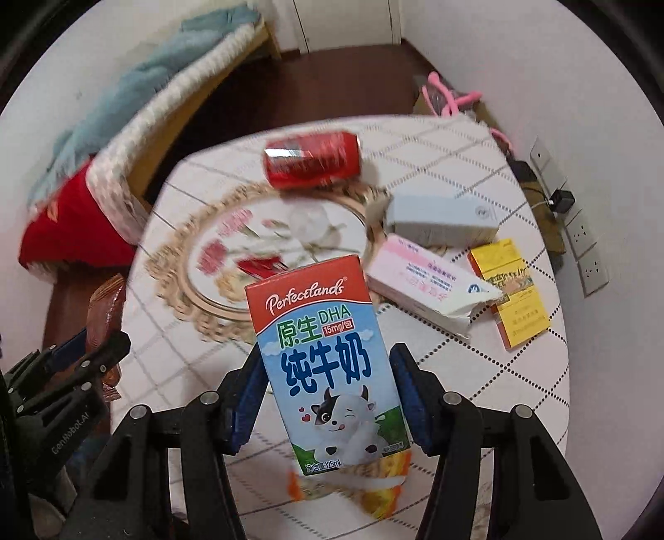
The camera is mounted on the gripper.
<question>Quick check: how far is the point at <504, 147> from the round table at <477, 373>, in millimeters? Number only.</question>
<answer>790</answer>
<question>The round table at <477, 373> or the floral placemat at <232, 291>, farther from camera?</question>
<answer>floral placemat</answer>
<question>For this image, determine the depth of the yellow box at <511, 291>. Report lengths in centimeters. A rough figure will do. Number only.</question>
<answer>20</answer>
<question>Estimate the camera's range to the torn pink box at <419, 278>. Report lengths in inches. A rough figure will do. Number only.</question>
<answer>8</answer>
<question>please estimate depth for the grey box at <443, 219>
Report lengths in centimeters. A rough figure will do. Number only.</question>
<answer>21</answer>
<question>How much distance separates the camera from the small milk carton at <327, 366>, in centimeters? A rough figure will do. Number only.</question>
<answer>10</answer>
